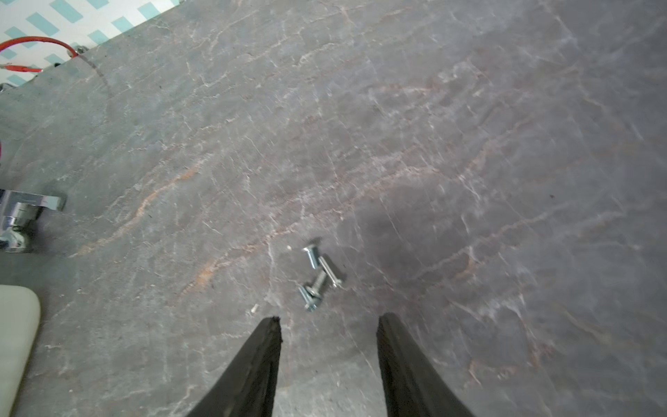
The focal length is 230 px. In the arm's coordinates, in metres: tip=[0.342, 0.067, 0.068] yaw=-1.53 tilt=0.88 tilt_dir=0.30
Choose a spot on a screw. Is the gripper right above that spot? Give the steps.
Screw: at (337, 283)
Where the gripper would land: (357, 323)
Gap right in the picture ≈ -0.012 m
Gap up in the picture ≈ 0.023 m
Picture right, in the arm's axes = (cos(yaw), sin(yaw)) = (cos(-1.53), sin(-1.53)) = (0.041, -0.999)
Picture up, in the arm's axes = (-sin(yaw), cos(yaw)) = (0.999, 0.041)
Move = gap right · picture right + gap up · picture up = -0.012 · (0.041, -0.999) + 0.023 · (0.999, 0.041) = (0.022, 0.013) m
Target = tip + move = (0.342, 0.067) + (0.022, 0.013) = (0.364, 0.080) m
Length of the move = √(0.022² + 0.013²) = 0.026 m
Lined up (within 0.02 m)? 0.026 ≥ 0.02, so no
